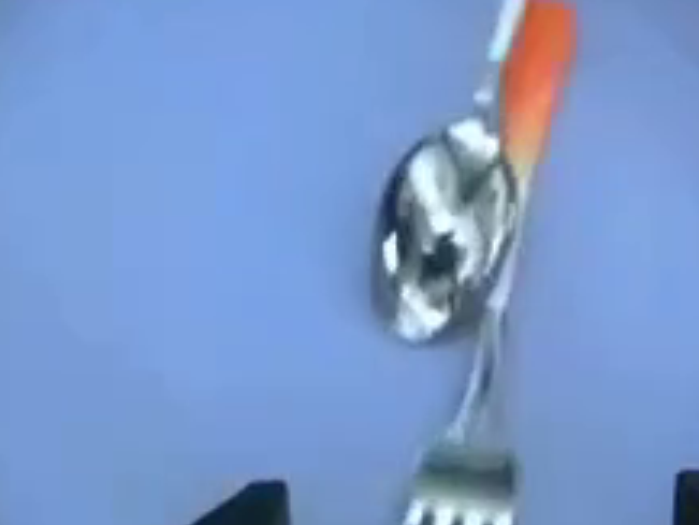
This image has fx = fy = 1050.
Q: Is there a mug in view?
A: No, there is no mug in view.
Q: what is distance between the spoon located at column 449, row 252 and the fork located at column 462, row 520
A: 6.6 cm
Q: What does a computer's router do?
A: Directs data between networks
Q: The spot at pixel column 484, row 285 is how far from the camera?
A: 25.9 cm or so.
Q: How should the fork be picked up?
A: Grip it by the handle and keep clear of the tines so they don't catch or bend.
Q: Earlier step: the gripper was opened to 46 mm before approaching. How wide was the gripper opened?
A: 46 mm
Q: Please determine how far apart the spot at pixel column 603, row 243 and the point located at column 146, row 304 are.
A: I get 11.9 cm.
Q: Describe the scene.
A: A shiny metal spoon and a fork lie against each other on a plain blue surface. An orange handle is visible near the top, and dark gripper tips show at the bottom edge. The image is somewhat blurry.
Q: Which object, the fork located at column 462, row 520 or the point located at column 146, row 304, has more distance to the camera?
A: I think the point located at column 146, row 304.
